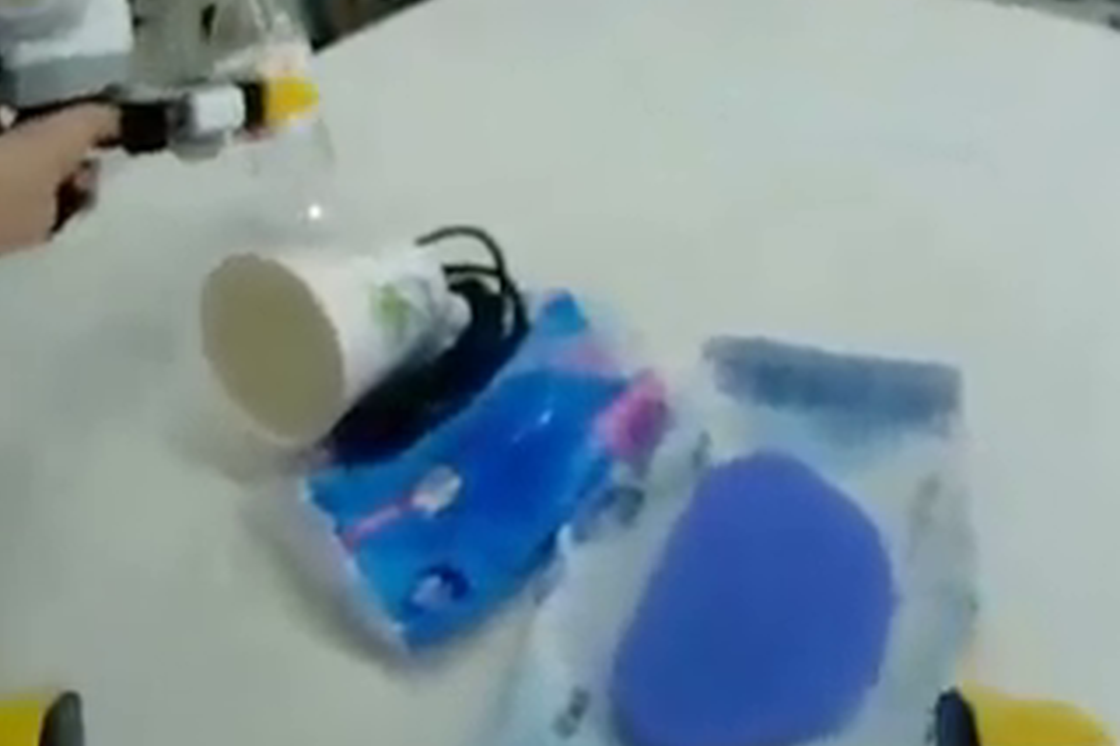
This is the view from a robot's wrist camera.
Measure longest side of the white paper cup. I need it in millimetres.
about 91 mm

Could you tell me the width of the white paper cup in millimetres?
about 57 mm

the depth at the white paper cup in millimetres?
about 242 mm

